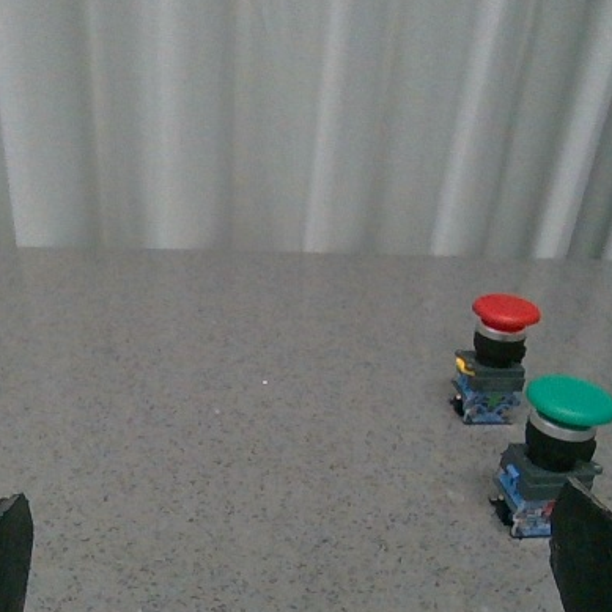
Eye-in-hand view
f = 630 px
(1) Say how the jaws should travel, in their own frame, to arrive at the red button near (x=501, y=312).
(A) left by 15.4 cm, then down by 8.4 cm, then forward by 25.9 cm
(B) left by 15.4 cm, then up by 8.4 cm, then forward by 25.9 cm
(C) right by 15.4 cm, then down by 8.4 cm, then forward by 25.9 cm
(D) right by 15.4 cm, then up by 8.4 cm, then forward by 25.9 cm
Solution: C
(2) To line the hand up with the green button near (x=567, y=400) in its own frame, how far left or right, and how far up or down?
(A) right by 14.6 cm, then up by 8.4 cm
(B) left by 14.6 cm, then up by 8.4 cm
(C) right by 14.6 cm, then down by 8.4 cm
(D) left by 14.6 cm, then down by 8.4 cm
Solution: C
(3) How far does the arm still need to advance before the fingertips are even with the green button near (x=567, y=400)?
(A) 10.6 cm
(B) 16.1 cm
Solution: B
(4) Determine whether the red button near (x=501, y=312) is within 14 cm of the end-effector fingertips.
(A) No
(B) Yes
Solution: A
